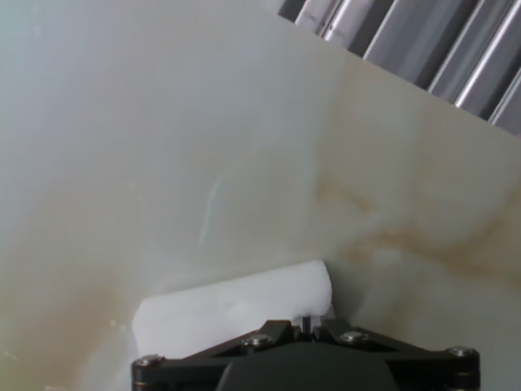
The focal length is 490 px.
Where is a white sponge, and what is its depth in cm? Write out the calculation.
Position in the image: (187, 320)
Endpoints: (135, 334), (331, 290)
Span in the image = sqrt((331 - 135)**2 + (334 - 290)**2) = 201 px
True span ~ 9.7 cm
Depth = focal length * true span / span in the image = 490 * 9.7 / 201 = 23.6 cm
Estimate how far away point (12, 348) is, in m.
0.27
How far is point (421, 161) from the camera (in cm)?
27.0
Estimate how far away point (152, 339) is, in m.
0.23
